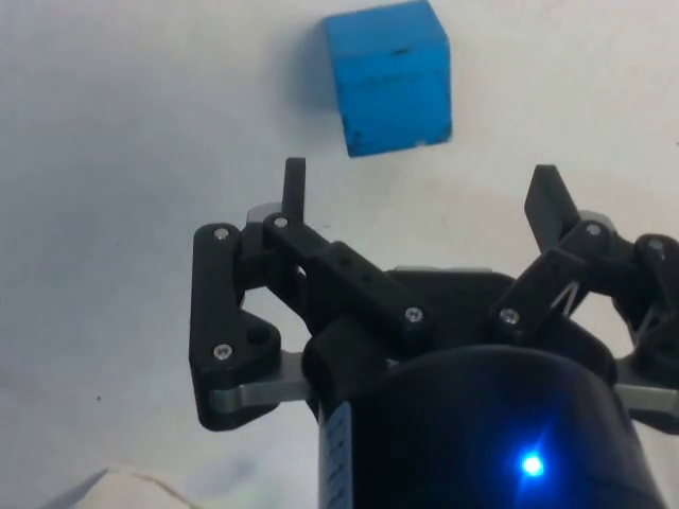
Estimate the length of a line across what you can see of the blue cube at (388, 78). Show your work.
Real size ≈ 5.0 cm
Edges: (335, 87), (449, 68)
Apparent size = √((449 - 335)² + (87 - 68)²) = 116 px
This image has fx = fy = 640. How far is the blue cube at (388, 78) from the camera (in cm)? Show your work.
Depth = focal length · real size / apparent size = 640 · 5.0 / 116 = 27.6 cm
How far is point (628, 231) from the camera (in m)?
0.409
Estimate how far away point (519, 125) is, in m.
0.356
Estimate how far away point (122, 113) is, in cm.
33.6
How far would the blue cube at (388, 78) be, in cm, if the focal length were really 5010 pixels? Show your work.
Depth = focal length · real size / apparent size = 5010 · 5.0 / 116 = 215.9 cm
